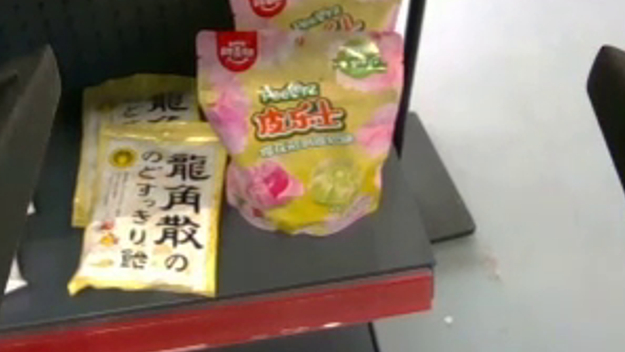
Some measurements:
Do you think the spot at 280,218 or the spot at 154,53 is closer to the camera? The spot at 280,218
Along the viewing direction, how far away is the spot at 478,348 (cm)? Write numbers in words. One hundred nineteen centimetres
In terms of distance from the camera, by what margin does the spot at 445,344 exceed the spot at 276,262 (cm)? Write numbers in words. Fifty-two centimetres
Is the spot at 81,140 less than 160 centimetres out from the lens? Yes
How much is the distance from the spot at 280,218 to the spot at 276,262 (cm)? Write numbers in words. Four centimetres
How far apart, point to point, are the spot at 81,140 and the spot at 392,241 (cm)? Write numbers in words. Thirty-five centimetres
Let me know the depth of the spot at 392,241. Give it in cm. Write numbers in words. Sixty-nine centimetres
